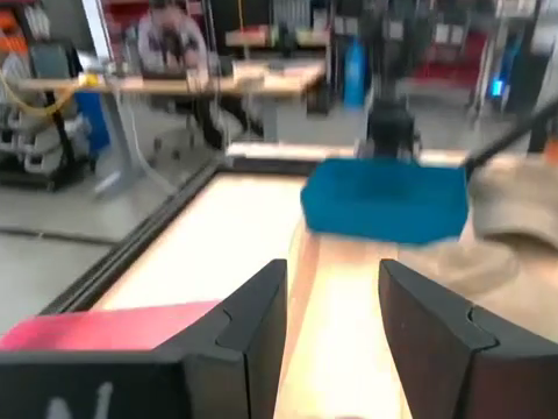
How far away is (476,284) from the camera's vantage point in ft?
1.41

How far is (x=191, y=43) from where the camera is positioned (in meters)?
3.13

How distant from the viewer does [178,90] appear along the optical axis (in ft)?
7.90

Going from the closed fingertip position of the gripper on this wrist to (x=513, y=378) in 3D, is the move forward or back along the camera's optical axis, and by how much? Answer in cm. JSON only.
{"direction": "back", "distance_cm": 6.1}

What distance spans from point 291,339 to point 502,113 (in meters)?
3.96

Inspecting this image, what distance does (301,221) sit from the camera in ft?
2.16

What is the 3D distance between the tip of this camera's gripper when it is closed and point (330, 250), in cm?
47.6

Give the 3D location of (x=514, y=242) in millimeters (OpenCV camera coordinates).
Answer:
(366, 51, 561)

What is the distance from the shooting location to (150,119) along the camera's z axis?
12.769 ft

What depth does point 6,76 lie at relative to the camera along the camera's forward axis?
3.03 m

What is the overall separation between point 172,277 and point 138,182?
289.7 cm

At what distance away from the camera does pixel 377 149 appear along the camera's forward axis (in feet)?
2.40

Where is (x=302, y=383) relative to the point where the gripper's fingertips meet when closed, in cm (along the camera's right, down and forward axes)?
(0.8, 15.8, 27.3)

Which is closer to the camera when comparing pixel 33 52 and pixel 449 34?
pixel 449 34

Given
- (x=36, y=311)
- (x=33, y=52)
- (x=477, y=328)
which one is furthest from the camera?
(x=33, y=52)

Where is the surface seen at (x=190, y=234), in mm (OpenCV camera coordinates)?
(-150, 43, 650)

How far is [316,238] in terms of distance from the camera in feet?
2.00

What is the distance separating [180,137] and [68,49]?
1.20 metres

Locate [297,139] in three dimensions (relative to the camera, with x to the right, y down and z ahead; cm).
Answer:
(14.7, -56.0, 300.7)

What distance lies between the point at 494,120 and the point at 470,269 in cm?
387.0

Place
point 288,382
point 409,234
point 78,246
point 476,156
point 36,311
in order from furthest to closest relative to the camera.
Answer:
1. point 78,246
2. point 36,311
3. point 476,156
4. point 409,234
5. point 288,382

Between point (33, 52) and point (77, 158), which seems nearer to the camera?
point (33, 52)

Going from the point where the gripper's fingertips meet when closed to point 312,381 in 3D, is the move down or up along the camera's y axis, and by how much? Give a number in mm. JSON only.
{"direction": "down", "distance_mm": 156}

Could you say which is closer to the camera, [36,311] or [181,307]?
[181,307]

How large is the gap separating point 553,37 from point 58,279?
4.06 meters

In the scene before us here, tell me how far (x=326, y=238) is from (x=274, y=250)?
8.7 cm

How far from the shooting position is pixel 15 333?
15.43 inches
